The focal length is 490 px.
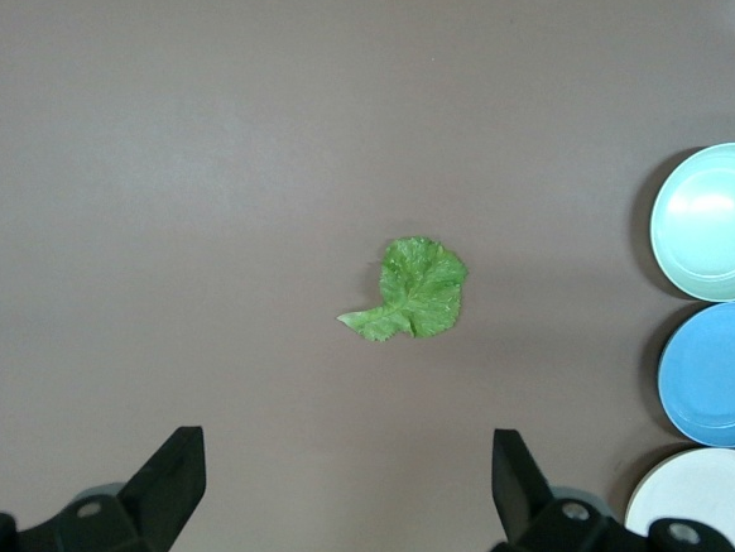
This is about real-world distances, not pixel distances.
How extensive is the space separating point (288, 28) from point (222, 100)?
0.389 feet

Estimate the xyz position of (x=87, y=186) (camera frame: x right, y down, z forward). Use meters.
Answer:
(-0.349, -0.112, 0.615)

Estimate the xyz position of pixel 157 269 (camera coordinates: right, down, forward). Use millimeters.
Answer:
(-268, -8, 628)

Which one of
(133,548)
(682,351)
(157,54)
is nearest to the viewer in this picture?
(133,548)

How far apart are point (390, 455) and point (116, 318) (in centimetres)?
40.2

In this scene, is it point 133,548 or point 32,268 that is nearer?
point 133,548

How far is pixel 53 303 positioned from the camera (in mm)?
634

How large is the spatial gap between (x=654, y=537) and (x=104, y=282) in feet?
2.19

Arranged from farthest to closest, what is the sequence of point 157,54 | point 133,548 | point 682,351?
point 682,351 > point 157,54 > point 133,548

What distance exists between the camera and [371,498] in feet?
2.19

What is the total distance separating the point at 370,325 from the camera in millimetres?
632

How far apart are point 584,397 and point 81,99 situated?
74.9cm

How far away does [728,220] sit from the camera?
614 millimetres

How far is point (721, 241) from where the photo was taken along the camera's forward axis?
0.62 m

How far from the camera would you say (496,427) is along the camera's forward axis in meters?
0.66

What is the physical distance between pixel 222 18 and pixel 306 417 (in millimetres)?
513

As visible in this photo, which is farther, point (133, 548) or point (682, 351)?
point (682, 351)

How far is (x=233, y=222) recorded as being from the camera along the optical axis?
2.038ft

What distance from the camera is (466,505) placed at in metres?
0.67

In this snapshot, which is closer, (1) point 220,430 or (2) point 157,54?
(2) point 157,54

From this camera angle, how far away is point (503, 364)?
0.65m

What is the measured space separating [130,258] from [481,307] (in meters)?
0.46

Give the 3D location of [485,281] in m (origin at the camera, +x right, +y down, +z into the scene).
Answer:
(0.153, 0.007, 0.632)
